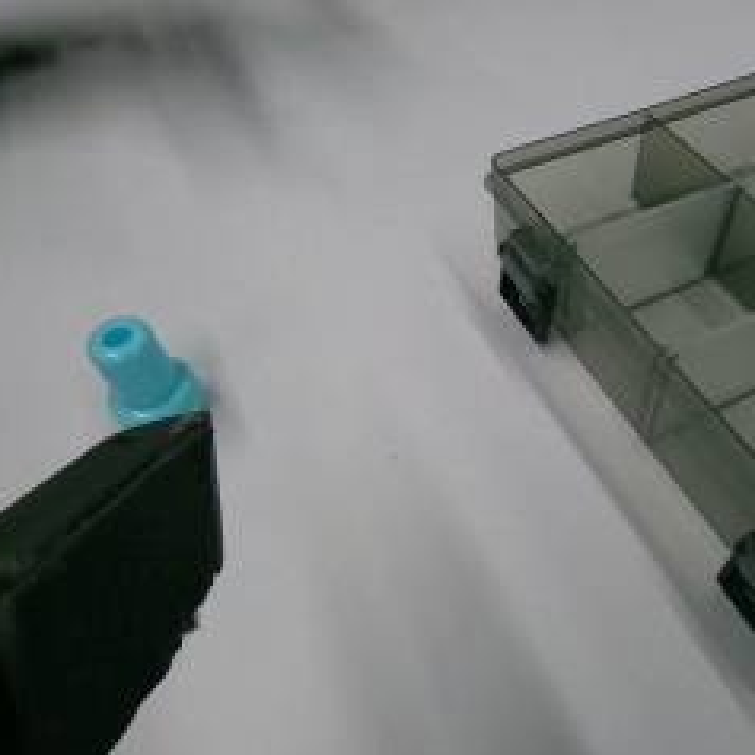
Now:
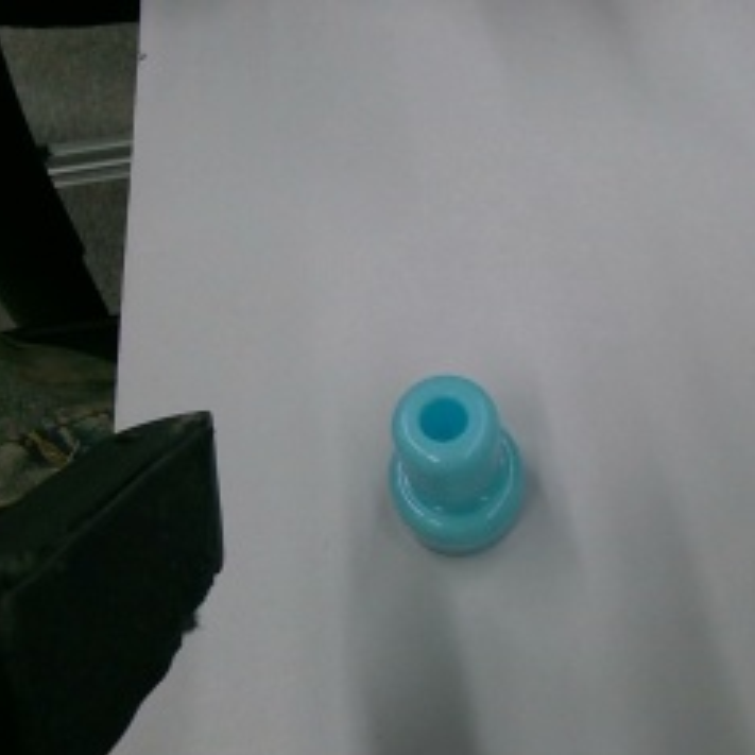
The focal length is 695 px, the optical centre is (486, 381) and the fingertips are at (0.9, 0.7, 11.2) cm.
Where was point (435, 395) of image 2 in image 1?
[111, 328]
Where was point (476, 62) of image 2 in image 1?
[163, 163]
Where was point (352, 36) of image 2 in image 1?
[73, 164]
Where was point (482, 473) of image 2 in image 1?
[154, 368]
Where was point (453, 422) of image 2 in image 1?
[122, 336]
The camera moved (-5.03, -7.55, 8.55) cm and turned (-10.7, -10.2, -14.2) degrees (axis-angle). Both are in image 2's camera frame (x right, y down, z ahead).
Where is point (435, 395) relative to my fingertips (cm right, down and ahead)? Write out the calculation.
In image 1: (111, 328)
Lens distortion: small
With the camera's turn undone = (111, 328) rotated by (10.7, 10.2, 14.2) degrees = (284, 130)
Parallax in y = 130 - 395 = -265 px
Pixels from centre = 130 - 381 = -251 px
Depth = (focal length · move down - pixels from centre · move ahead) / parallax = (695 · (-7.55) - (-251) · 8.55) / (-265) = (-5247.25 - (-2146.05)) / (-265) = -3101.2 / (-265) = 11.7 cm
Right of the camera = (x - centre x) · depth / focal length = (435 - 486) · 11.7 / 695 = -0.9 cm
Down from the camera = (y - centre y) · depth / focal length = (395 - 381) · 11.7 / 695 = 0.2 cm
From the fingertips = (right, down, depth) - fingertips = (-0.9, 0.2, 11.7) - (0.9, 0.7, 11.2) = (-1.8, -0.5, 0.5) cm
Between the fingers? maybe
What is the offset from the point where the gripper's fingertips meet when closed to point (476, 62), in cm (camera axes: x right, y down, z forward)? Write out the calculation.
In image 1: (163, 163)
Lens distortion: small
With the camera's turn undone = (163, 163) rotated by (10.7, 10.2, 14.2) degrees = (361, -33)
Parallax in x = 361 - 476 = -115 px
Pixels from centre = 361 - 486 = -125 px
Depth = (focal length · move right - pixels from centre · move ahead) / parallax = (695 · (-5.03) - (-125) · 8.55) / (-115) = (-3495.85 - (-1068.75)) / (-115) = -2427.1 / (-115) = 21.1 cm
Right of the camera = (x - centre x) · depth / focal length = (476 - 486) · 21.1 / 695 = -0.3 cm
Down from the camera = (y - centre y) · depth / focal length = (62 - 381) · 21.1 / 695 = -9.7 cm
From the fingertips = (right, down, depth) - fingertips = (-0.3, -9.7, 21.1) - (0.9, 0.7, 11.2) = (-1.2, -10.4, 9.9) cm
Between the fingers? no
